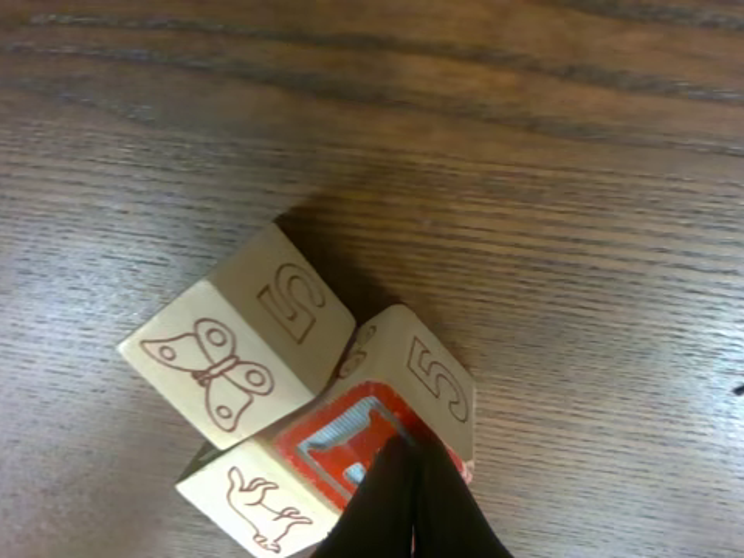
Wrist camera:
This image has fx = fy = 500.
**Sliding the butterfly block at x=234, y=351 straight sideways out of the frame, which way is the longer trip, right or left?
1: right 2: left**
1

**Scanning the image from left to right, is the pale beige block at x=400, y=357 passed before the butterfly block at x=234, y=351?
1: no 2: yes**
1

